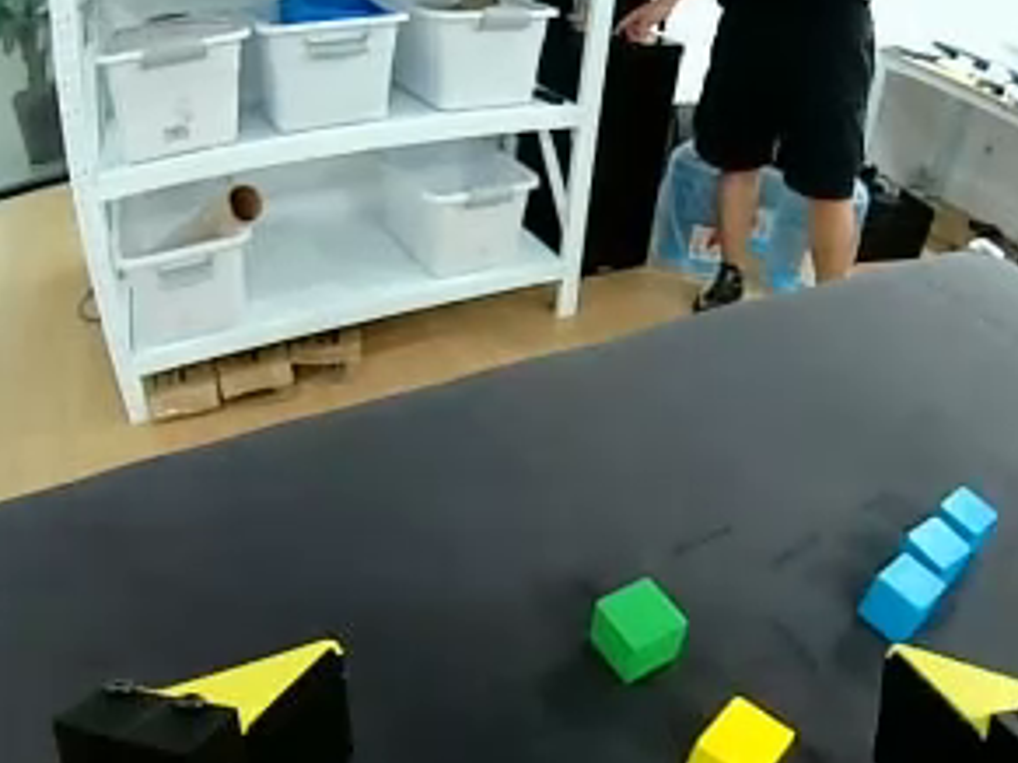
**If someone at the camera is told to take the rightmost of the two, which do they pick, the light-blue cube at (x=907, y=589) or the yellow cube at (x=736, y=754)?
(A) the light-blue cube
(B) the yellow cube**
(A)

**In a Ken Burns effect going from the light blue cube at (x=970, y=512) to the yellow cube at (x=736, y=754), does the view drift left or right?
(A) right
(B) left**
(B)

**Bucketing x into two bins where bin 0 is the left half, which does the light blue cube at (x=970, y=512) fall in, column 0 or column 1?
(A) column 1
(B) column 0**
(A)

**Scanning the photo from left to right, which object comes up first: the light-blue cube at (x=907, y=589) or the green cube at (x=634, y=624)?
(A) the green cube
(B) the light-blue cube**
(A)

